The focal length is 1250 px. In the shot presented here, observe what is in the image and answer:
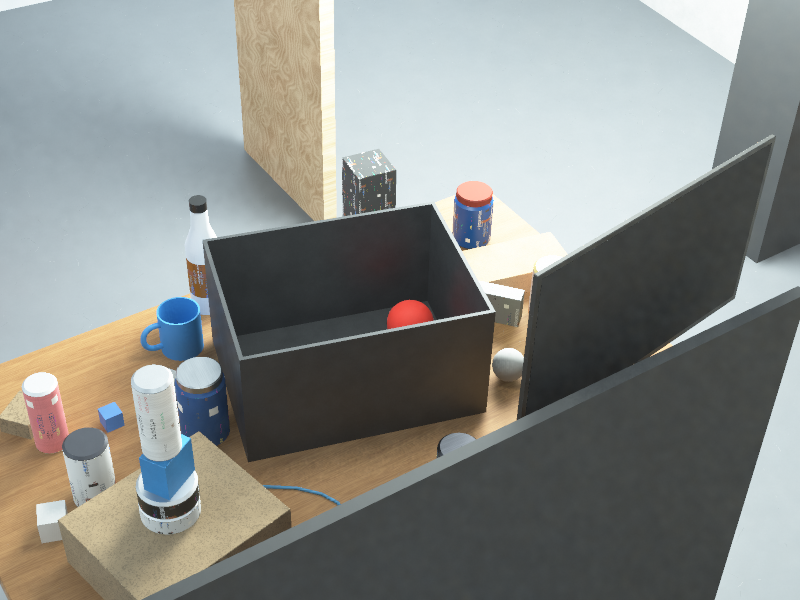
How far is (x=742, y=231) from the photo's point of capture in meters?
2.03

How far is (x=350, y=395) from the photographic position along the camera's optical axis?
1943mm

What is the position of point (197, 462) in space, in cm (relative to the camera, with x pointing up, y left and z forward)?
(-23.9, 29.8, 184.1)

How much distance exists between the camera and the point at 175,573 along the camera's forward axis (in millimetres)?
1688

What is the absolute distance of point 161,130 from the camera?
12.971 feet

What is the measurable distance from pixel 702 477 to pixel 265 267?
31.66 inches

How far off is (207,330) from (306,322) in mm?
175

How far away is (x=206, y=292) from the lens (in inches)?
86.67

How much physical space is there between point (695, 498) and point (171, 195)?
2088 millimetres

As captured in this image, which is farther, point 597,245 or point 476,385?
point 476,385

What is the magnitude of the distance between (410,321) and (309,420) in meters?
0.28

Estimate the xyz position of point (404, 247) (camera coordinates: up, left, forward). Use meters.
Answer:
(0.091, -0.008, 2.177)

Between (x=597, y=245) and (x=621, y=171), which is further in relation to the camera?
(x=621, y=171)

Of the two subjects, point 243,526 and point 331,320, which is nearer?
point 243,526

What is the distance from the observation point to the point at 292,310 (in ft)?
7.19

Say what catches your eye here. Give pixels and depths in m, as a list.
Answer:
- mug (177, 329): 2.097 m
- jar (473, 214): 2.337 m

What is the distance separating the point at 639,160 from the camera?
3.88 m

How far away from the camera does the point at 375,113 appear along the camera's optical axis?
4057 mm
